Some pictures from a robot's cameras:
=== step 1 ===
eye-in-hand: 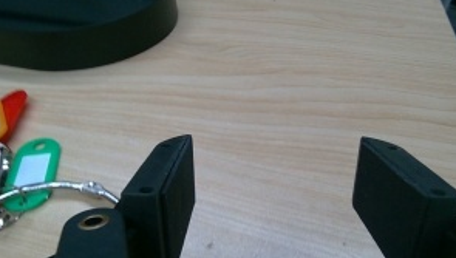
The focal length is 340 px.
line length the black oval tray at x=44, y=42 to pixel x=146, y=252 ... 20.2 cm
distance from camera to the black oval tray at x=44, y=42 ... 22.7 cm
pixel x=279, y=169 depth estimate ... 17.0 cm
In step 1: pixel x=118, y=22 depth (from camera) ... 23.2 cm
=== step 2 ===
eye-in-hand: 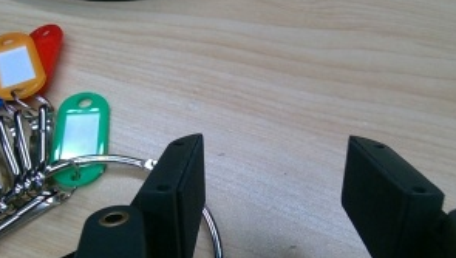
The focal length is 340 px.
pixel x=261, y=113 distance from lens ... 15.8 cm
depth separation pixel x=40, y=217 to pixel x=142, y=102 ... 3.1 cm
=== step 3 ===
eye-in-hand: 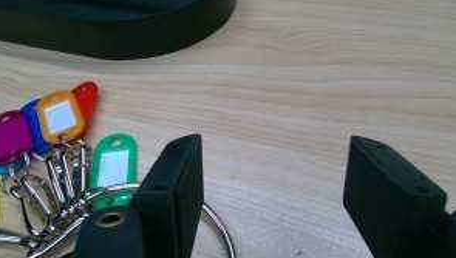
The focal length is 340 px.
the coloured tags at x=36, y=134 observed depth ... 18.3 cm
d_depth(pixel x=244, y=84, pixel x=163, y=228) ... 13.7 cm
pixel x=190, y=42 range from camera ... 23.8 cm
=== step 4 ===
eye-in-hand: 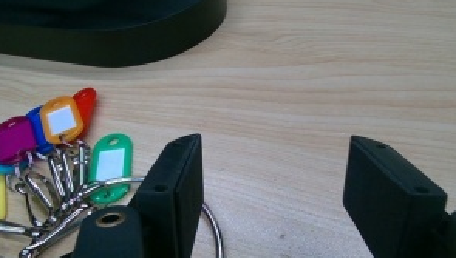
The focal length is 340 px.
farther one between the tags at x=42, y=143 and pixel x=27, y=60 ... pixel x=27, y=60
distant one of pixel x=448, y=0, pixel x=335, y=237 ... pixel x=448, y=0
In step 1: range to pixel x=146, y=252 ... 7.3 cm
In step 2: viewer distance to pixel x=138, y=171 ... 14.0 cm
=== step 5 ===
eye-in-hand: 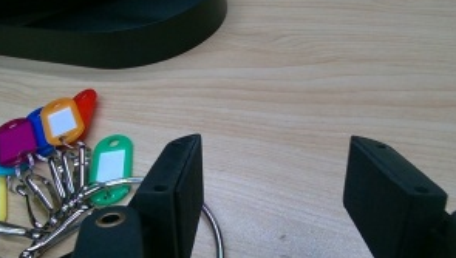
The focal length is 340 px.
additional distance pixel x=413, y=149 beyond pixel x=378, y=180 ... 8.9 cm
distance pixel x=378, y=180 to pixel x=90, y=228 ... 6.7 cm
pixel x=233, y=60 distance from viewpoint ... 24.2 cm
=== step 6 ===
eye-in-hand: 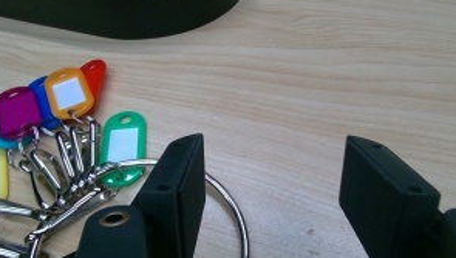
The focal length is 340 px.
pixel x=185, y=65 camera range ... 21.2 cm
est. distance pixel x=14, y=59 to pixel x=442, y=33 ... 28.2 cm
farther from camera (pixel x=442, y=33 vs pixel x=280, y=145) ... pixel x=442, y=33
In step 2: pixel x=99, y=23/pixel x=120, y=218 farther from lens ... pixel x=99, y=23
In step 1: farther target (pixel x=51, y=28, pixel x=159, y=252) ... pixel x=51, y=28
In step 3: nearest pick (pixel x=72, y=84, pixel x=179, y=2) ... pixel x=72, y=84
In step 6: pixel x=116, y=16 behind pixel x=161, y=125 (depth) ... 4.0 cm
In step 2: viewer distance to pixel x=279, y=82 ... 16.9 cm
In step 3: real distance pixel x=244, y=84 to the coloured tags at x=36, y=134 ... 11.9 cm
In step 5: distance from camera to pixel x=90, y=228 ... 6.8 cm
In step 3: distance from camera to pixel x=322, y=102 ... 19.5 cm
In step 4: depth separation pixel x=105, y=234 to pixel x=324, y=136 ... 11.9 cm
